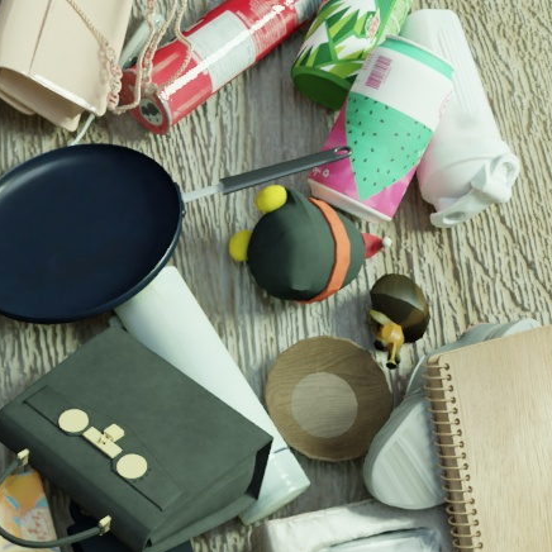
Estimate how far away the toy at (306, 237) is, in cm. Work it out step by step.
Edges: (261, 189), (374, 255)
True size parallel to the image plane ≈ 12.1 cm
Size in the image = sqrt((374 - 261)^2 + (255 - 189)^2) = 131 px
Focal length ≈ 1160 px
Depth = focal length * true size / size in the image = 1160 * 12.1 / 131 = 107.1 cm
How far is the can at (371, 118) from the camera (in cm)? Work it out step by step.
Edges: (420, 47), (344, 210)
True size parallel to the image plane ≈ 17.1 cm
Size in the image = sqrt((420 - 344)^2 + (210 - 47)^2) = 180 px
Depth = focal length * true size / size in the image = 1160 * 17.1 / 180 = 110.2 cm
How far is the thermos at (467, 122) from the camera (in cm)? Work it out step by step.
Edges: (407, 18), (483, 209)
True size parallel to the image plane ≈ 20.7 cm
Size in the image = sqrt((483 - 407)^2 + (209 - 18)^2) = 206 px
Depth = focal length * true size / size in the image = 1160 * 20.7 / 206 = 116.6 cm
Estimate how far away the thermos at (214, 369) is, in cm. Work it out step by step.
Edges: (145, 287), (281, 508)
True size parallel to the image plane ≈ 22.3 cm
Size in the image = sqrt((281 - 145)^2 + (508 - 287)^2) = 259 px
Depth = focal length * true size / size in the image = 1160 * 22.3 / 259 = 99.9 cm
